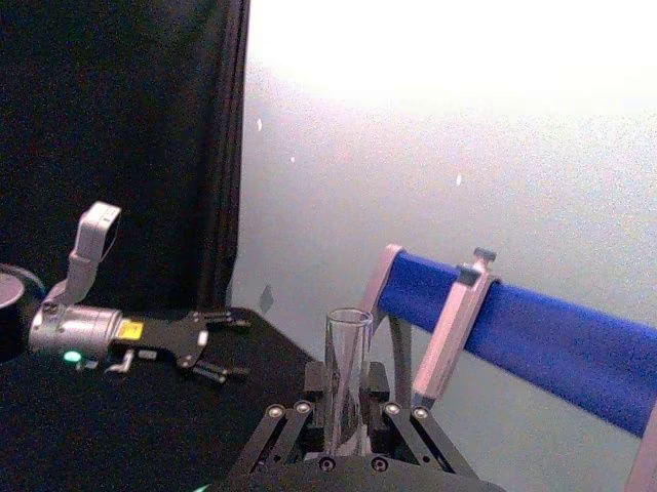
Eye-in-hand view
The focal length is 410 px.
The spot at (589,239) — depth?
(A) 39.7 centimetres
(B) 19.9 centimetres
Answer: A
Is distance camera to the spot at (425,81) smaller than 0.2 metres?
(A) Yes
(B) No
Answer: B
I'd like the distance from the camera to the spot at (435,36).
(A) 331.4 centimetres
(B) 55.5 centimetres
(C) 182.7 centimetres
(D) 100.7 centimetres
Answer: B
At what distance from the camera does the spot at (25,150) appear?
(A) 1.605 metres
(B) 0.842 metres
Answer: B
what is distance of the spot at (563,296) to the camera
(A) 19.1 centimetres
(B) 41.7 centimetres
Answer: B
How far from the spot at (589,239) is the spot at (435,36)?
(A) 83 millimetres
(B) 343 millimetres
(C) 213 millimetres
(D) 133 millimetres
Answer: B
